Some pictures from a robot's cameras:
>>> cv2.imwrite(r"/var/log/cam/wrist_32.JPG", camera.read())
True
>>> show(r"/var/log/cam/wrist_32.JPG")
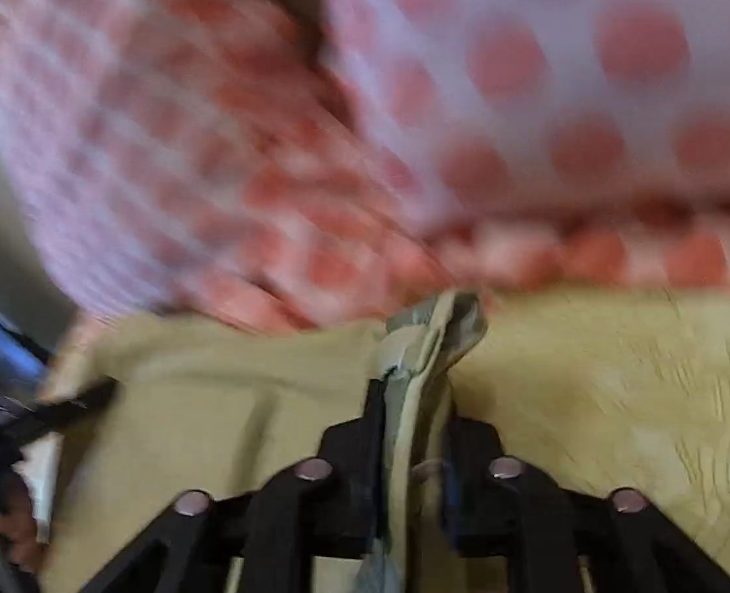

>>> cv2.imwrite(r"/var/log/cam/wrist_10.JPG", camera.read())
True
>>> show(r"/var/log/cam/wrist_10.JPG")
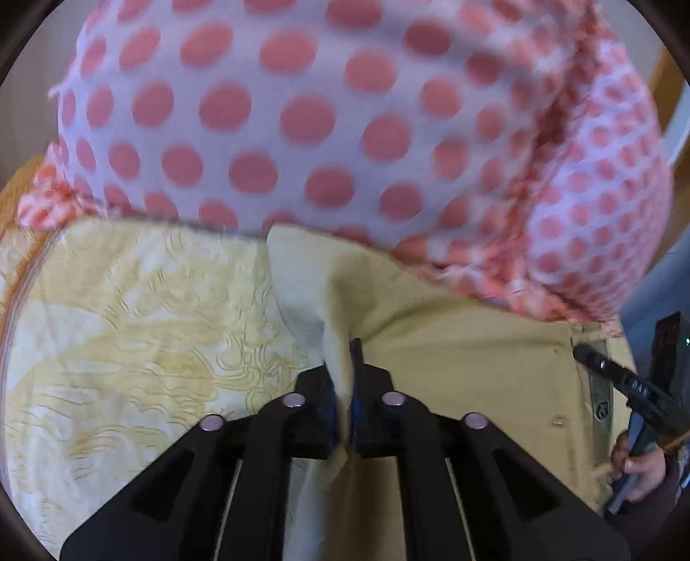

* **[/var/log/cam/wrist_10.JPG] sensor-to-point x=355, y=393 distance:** 84 millimetres.
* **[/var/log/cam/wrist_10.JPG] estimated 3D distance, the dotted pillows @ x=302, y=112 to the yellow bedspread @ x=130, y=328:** 130 millimetres.
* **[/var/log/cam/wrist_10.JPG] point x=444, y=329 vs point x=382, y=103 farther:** Point x=444, y=329.
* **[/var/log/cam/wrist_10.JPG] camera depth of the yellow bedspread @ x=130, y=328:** 96 millimetres.
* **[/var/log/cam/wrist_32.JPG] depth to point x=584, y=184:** 122 millimetres.
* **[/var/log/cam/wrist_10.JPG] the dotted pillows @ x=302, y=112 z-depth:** 100 millimetres.
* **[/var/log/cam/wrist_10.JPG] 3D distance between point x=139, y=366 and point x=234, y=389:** 48 millimetres.
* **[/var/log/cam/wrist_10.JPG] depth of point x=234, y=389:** 103 millimetres.
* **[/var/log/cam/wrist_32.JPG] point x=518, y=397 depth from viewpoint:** 127 millimetres.
